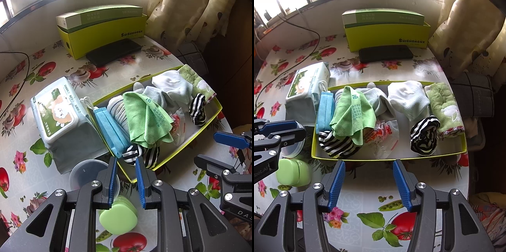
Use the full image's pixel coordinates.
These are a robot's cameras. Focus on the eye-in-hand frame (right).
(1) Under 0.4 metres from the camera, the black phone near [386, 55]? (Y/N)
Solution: Y
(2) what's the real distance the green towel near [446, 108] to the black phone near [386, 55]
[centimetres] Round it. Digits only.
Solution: 24
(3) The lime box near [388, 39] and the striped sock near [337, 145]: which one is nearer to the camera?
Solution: striped sock
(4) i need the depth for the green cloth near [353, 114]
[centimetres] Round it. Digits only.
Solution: 17
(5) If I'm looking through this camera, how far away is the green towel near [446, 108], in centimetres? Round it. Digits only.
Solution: 20
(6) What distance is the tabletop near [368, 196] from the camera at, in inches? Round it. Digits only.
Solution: 7
